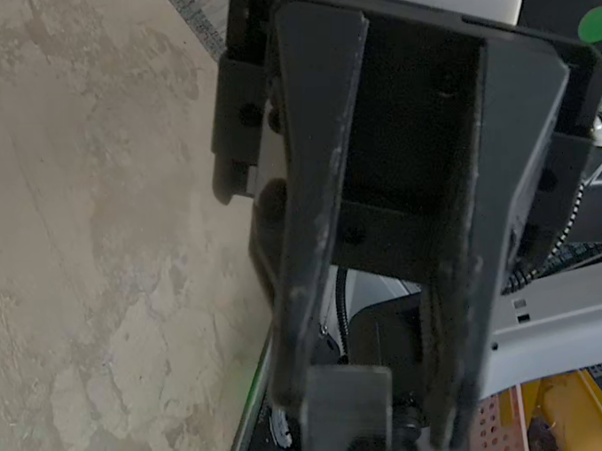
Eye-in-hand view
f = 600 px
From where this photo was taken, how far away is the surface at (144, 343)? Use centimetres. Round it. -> The surface at (144, 343) sits about 43 cm away.
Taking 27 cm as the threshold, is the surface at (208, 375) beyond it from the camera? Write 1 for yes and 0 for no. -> 1
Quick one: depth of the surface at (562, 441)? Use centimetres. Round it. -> I'd estimate 73 cm.
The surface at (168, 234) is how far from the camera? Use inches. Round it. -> Around 19 in.
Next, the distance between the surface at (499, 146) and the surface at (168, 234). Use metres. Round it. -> I get 0.40 m.
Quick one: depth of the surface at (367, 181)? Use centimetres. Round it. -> Roughly 16 cm.
